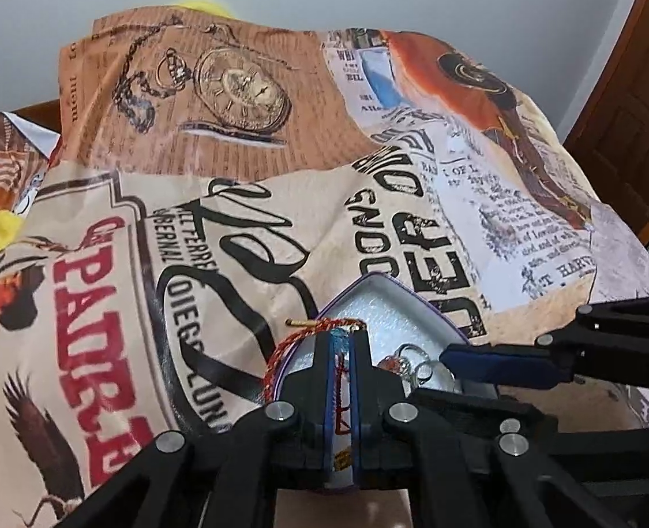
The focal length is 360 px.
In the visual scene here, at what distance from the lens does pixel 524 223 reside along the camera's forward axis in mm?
247

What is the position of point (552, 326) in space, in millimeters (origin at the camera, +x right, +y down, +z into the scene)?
(142, 40, 187)

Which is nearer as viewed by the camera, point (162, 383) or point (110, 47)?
point (162, 383)

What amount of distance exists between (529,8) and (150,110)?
1687 millimetres

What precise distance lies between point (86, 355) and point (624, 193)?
7.100 feet

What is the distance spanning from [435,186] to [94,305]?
0.256 meters

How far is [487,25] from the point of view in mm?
1166

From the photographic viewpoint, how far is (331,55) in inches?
21.73

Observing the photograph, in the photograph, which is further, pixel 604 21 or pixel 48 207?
pixel 604 21

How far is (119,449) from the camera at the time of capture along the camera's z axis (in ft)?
0.374

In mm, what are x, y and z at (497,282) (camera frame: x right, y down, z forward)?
(114, 13, 216)

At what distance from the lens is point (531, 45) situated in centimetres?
127.0

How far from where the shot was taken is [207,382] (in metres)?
0.147

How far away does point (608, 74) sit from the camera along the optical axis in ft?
4.261

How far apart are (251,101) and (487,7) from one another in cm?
137.0

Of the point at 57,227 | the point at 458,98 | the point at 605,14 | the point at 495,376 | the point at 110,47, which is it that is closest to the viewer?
the point at 495,376

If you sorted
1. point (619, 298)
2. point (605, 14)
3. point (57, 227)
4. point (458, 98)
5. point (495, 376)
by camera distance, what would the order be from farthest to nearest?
point (605, 14)
point (458, 98)
point (57, 227)
point (619, 298)
point (495, 376)

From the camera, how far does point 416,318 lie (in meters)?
0.163

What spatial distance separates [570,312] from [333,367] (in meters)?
0.177

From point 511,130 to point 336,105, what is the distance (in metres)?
0.286

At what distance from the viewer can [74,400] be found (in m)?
0.118

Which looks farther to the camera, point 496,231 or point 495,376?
point 496,231

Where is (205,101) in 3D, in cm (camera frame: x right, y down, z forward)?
(-13.2, -17.5, 34.2)
